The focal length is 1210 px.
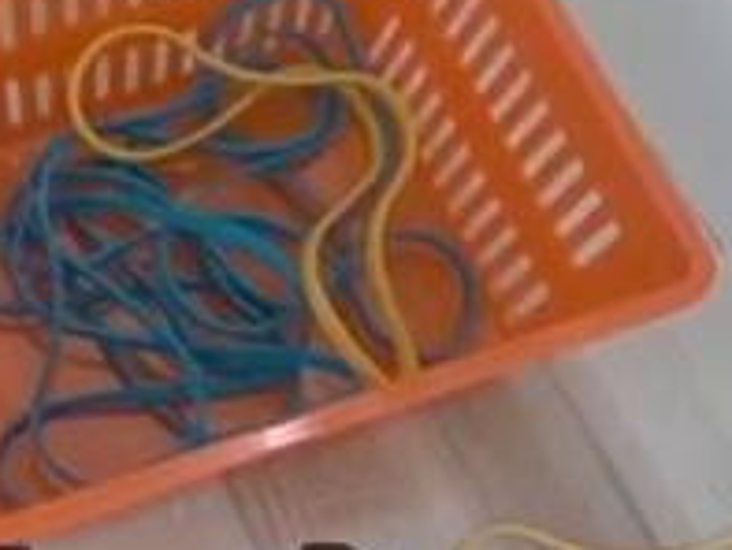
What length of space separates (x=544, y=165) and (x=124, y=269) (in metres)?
0.088

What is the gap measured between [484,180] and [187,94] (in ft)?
0.221

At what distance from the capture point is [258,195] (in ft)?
0.923

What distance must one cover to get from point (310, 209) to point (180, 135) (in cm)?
3.4

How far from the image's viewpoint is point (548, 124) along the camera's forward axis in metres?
0.256

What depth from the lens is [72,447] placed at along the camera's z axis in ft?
0.807

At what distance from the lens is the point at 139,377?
25.5 cm

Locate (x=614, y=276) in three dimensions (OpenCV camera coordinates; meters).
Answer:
(0.045, 0.001, 0.249)

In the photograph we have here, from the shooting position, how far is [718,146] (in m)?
0.321

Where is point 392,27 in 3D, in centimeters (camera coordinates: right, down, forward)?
(0.4, -5.5, 28.5)

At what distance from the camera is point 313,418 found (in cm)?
20.6

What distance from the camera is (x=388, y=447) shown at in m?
0.266

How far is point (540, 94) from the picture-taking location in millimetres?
256

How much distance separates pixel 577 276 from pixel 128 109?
0.107m

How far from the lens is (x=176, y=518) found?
0.247m

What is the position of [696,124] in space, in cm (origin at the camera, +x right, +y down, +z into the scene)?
(7.6, -3.5, 32.3)
